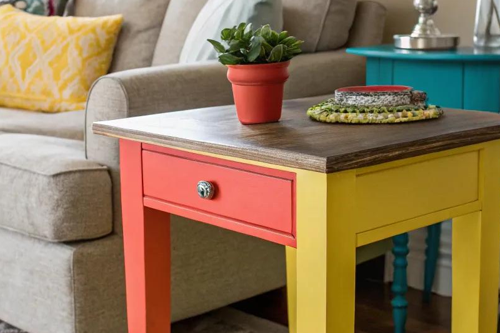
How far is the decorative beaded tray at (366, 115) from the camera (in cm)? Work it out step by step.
Edges: (307, 110), (442, 116)
Physical size ≈ 21.4 cm
Size in the image = √((442 − 307)² + (116 − 110)²) = 135 px
Focal length ≈ 870 px
Distance = focal length × physical size ÷ size in the image = 870 × 21.4 ÷ 135 = 137.9 cm
